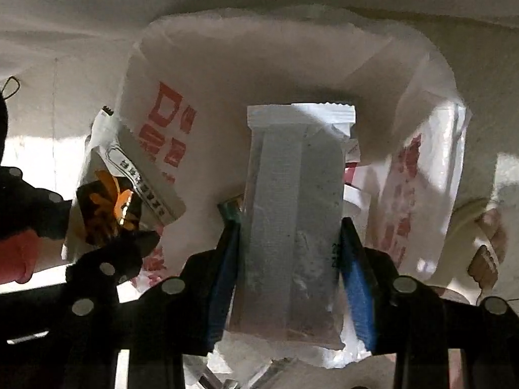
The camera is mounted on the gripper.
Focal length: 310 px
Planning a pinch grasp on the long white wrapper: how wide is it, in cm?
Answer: 3.7 cm.
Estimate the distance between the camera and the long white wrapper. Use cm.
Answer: 11.8 cm.
